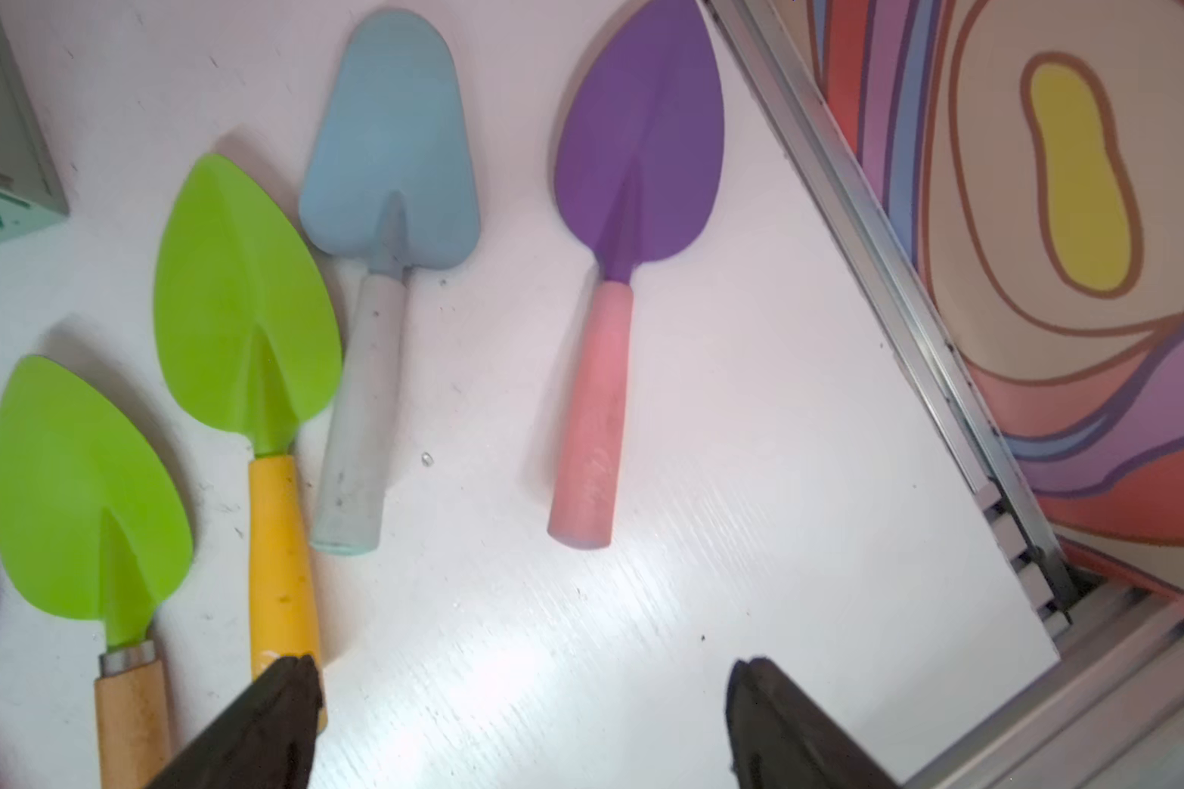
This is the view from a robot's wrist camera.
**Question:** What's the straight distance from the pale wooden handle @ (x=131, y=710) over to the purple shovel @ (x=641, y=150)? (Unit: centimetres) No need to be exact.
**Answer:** 31 centimetres

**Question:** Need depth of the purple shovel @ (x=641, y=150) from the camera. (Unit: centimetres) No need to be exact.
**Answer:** 23 centimetres

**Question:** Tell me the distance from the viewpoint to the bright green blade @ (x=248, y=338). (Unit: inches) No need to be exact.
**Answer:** 9 inches

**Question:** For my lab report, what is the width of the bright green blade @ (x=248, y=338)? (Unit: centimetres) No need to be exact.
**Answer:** 7 centimetres

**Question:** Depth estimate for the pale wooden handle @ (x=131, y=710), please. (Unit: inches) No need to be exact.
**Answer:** 8 inches

